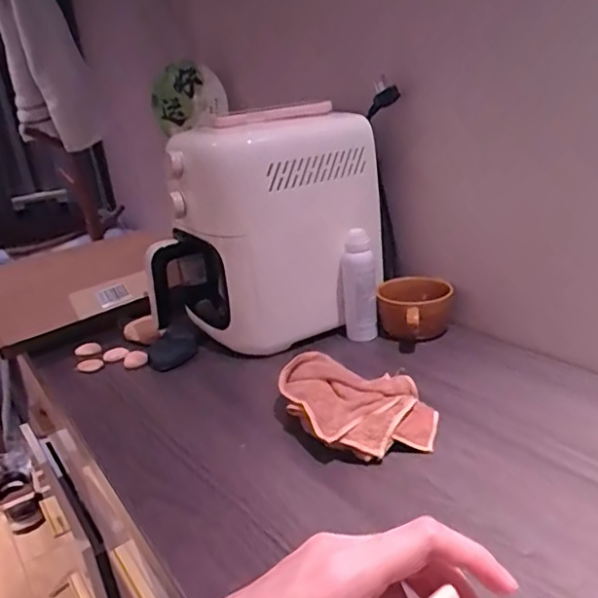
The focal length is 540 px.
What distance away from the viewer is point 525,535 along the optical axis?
0.42 metres

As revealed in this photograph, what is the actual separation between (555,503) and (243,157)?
478 millimetres

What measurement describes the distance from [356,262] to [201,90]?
0.50 meters

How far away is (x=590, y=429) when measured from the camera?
0.54m

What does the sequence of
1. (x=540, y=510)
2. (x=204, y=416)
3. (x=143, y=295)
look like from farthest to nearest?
1. (x=143, y=295)
2. (x=204, y=416)
3. (x=540, y=510)

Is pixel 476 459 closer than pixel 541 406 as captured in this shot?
Yes

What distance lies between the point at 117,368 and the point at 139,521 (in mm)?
304

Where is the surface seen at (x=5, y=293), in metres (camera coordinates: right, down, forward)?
(-0.487, -0.009, 0.898)

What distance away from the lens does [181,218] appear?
2.392 ft

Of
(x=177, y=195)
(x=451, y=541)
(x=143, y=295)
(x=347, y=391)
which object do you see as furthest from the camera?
(x=143, y=295)

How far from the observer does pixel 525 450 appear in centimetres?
51.9

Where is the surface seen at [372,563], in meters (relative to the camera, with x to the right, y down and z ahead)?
(0.030, 0.110, 0.224)

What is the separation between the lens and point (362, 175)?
28.33 inches

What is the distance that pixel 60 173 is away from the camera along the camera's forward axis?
139.9 cm

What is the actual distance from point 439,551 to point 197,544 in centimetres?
29.3

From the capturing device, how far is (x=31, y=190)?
1.58m

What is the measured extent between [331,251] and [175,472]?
1.108 ft

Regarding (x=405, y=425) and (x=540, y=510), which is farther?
(x=405, y=425)

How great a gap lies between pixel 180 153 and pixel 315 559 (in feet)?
1.85

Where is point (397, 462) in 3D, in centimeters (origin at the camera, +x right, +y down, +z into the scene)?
(9.4, 15.4, 51.3)

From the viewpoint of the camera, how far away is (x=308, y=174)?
678mm

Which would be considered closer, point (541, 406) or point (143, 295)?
point (541, 406)

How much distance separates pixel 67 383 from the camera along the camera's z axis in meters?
0.75
